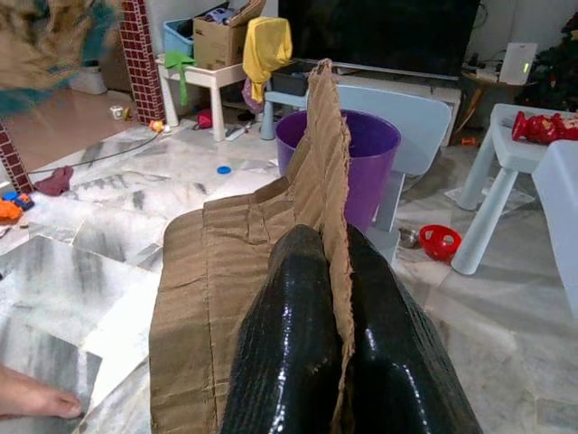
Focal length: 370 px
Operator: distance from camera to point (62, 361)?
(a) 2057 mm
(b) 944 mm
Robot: b
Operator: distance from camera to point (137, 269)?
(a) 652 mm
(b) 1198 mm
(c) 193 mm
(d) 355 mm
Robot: b
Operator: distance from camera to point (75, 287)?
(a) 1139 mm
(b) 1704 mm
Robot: a
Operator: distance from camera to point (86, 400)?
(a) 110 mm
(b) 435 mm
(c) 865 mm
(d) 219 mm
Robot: c
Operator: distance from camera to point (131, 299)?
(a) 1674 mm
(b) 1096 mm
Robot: b
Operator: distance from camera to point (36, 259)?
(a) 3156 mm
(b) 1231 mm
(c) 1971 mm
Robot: b
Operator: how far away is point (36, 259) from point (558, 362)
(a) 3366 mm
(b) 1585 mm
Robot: b
